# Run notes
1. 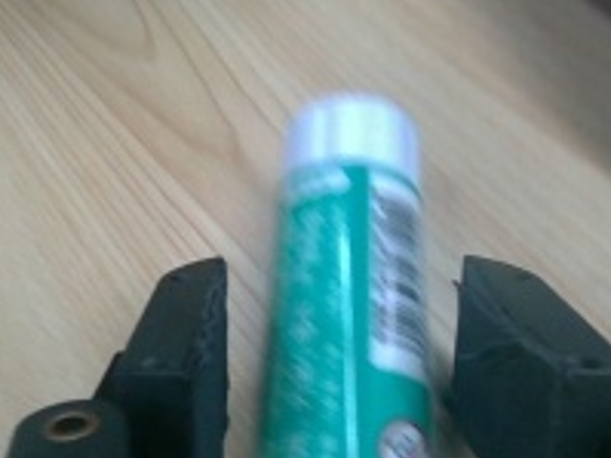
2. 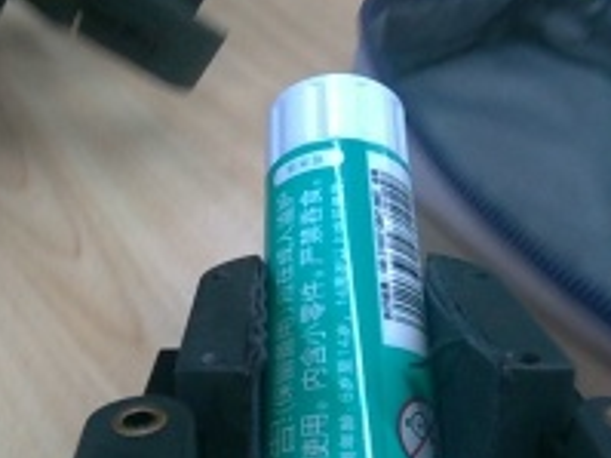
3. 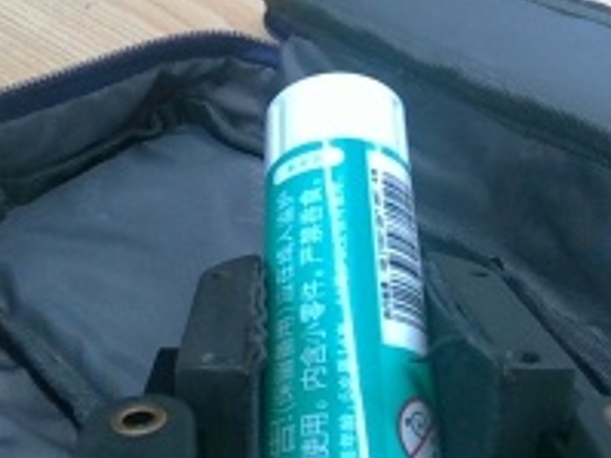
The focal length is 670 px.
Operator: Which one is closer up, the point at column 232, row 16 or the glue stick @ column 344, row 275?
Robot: The glue stick @ column 344, row 275
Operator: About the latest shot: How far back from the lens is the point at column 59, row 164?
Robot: 19.3cm
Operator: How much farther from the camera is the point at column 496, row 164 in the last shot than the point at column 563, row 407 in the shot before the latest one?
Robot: 10.3cm
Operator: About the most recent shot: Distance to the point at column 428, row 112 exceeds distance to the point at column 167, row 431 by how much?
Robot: 11.9cm
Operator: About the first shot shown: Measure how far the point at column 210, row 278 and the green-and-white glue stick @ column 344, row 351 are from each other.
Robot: 2.3cm
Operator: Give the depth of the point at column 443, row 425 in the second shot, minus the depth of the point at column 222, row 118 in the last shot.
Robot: -12.7cm
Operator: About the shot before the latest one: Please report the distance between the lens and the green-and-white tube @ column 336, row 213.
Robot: 9.8cm
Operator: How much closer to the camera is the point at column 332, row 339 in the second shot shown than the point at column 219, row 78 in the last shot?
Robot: 12.5cm
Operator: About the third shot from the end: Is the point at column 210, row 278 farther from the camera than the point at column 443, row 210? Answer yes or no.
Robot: No
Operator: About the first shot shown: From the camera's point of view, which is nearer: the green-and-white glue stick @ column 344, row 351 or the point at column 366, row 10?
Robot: The green-and-white glue stick @ column 344, row 351
